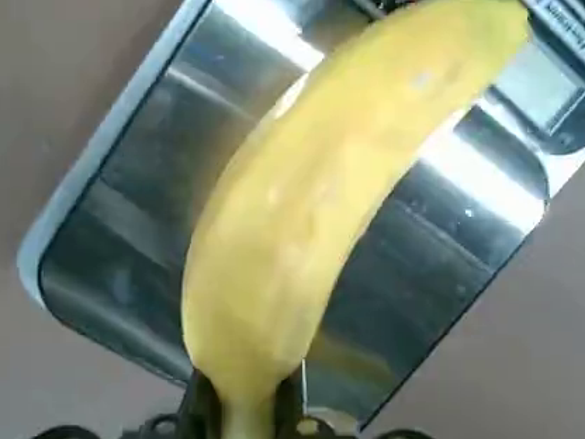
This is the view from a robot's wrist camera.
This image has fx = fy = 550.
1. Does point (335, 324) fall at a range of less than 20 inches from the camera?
yes
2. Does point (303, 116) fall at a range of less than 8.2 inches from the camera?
yes
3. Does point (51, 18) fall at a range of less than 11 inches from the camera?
yes
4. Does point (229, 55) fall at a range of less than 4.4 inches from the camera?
no
